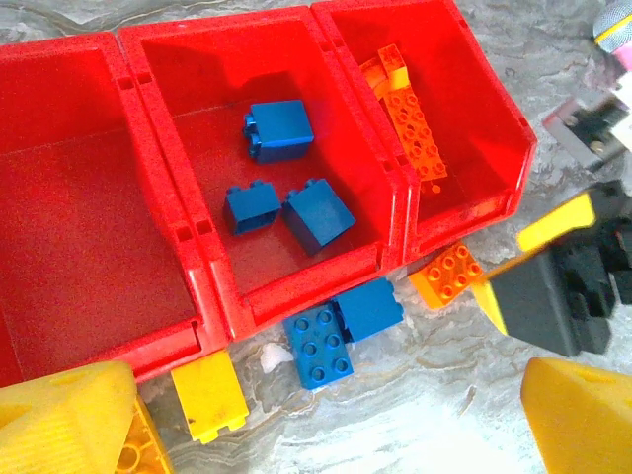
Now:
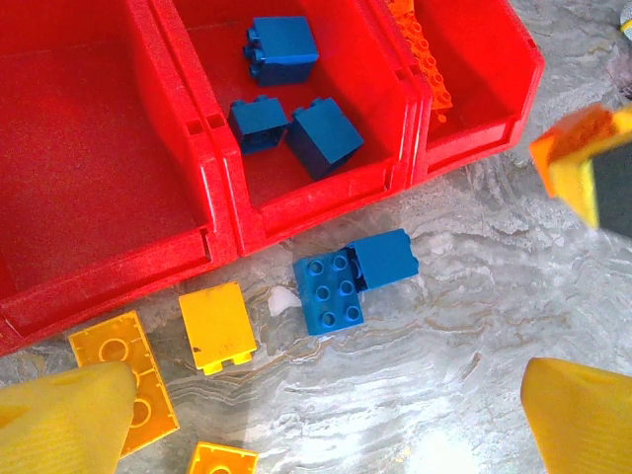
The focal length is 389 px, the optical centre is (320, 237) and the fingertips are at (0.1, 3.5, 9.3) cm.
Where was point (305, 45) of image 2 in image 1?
[300, 129]
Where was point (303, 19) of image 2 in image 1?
[299, 102]
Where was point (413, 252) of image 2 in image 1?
[398, 296]
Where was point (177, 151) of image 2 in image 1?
[172, 245]
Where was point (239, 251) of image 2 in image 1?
[229, 338]
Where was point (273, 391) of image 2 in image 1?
[271, 447]
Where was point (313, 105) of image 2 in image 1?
[306, 186]
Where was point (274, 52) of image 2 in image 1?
[269, 137]
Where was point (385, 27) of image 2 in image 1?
[373, 118]
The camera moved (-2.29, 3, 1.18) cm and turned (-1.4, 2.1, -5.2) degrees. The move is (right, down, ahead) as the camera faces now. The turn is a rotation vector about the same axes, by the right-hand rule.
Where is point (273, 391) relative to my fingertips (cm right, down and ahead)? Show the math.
Match in image 1: (271, 447)
Lens distortion: small
Corrected for the turn = (271, 447) rotated by (1.4, -2.1, 5.2) degrees = (239, 430)
Disparity in y = 430 - 391 = 39 px
Pixels from centre = 430 - 237 = 193 px
Depth = (focal length · move down - pixels from centre · move ahead) / disparity = (389 · 3 - 193 · 1.18) / 39 = (1167 - 227.74) / 39 = 939.26 / 39 = 24.1 cm
Right of the camera = (x - centre x) · depth / focal length = (273 - 320) · 24.1 / 389 = -2.9 cm
Down from the camera = (y - centre y) · depth / focal length = (391 - 237) · 24.1 / 389 = 9.5 cm
Offset = (right, down, depth) - fingertips = (-2.9, 9.5, 24.1) - (0.1, 3.5, 9.3) = (-3.0, 6.0, 14.8) cm
Between the fingers? no
